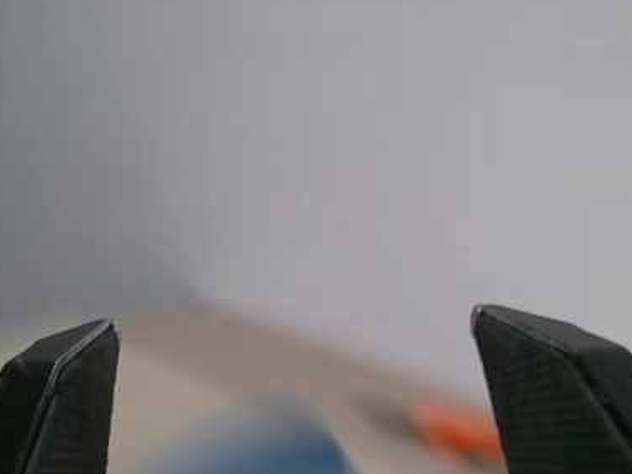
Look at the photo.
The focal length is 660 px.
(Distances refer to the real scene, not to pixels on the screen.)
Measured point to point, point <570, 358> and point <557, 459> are 12 mm apart.
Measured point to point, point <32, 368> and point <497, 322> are 64 mm apart.
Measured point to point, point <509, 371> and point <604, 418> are 23 mm apart.
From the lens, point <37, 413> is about 64 mm away.
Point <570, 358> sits 78 mm from the camera.
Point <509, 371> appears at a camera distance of 93 mm.
